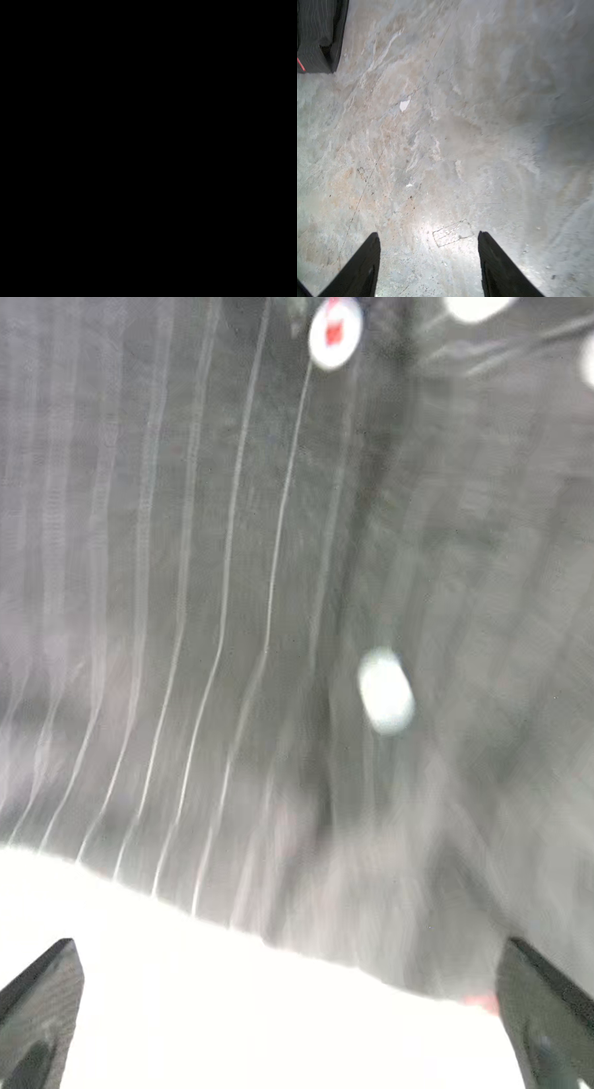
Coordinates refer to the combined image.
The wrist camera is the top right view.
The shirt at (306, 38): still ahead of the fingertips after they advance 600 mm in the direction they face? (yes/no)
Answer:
No
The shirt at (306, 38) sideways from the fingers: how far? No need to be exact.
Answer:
Left: 0.24 m
